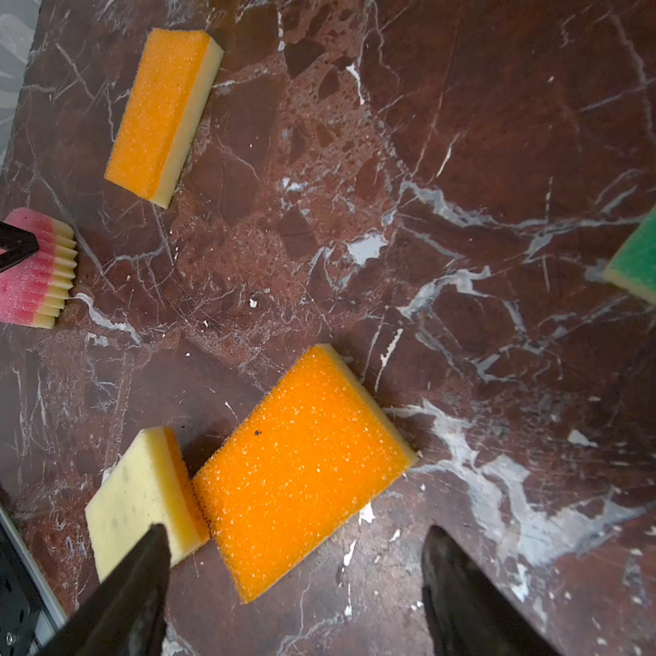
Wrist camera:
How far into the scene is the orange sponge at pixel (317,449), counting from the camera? About 17.8cm from the camera.
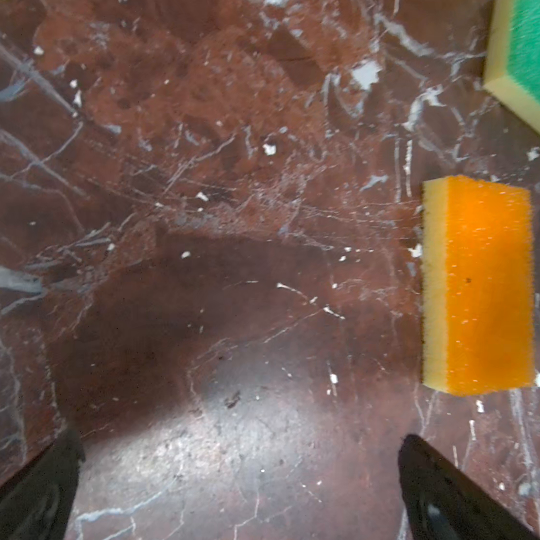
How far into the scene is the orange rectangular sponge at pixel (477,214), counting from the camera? About 18.7cm from the camera.
